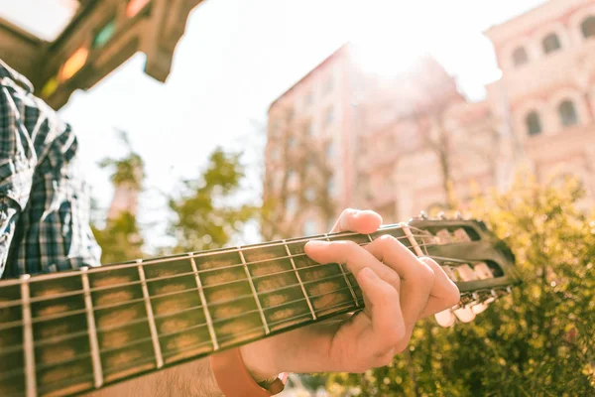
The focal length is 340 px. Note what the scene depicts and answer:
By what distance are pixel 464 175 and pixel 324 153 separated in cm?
628

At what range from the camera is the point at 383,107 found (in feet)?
56.8

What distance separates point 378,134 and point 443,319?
1663cm

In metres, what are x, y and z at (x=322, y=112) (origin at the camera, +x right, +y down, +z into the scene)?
(1.54, -5.22, 20.50)

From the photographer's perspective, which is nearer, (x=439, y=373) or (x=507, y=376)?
(x=507, y=376)

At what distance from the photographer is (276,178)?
1484cm

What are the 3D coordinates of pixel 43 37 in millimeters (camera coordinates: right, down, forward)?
(-2350, -1489, 3115)

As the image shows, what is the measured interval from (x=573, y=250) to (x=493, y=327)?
1.65 feet

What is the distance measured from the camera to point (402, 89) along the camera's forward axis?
15992mm

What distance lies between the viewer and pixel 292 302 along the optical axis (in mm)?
932

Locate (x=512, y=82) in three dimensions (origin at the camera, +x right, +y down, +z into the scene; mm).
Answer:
(8428, -4535, 13234)

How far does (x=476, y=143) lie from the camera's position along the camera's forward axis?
13.0 meters

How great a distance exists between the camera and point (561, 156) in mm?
11438

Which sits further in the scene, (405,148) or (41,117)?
(405,148)

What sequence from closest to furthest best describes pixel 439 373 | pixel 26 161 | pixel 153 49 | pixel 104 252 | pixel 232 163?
1. pixel 26 161
2. pixel 439 373
3. pixel 153 49
4. pixel 104 252
5. pixel 232 163

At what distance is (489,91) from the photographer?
13.4m

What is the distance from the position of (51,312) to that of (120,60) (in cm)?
262

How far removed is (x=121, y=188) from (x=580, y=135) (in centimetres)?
1364

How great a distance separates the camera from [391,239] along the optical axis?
104 cm

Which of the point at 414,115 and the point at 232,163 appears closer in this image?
the point at 232,163

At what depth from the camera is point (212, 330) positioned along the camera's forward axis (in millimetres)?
789

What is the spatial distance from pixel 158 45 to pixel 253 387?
2237mm

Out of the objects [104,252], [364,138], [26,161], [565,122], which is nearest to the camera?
[26,161]
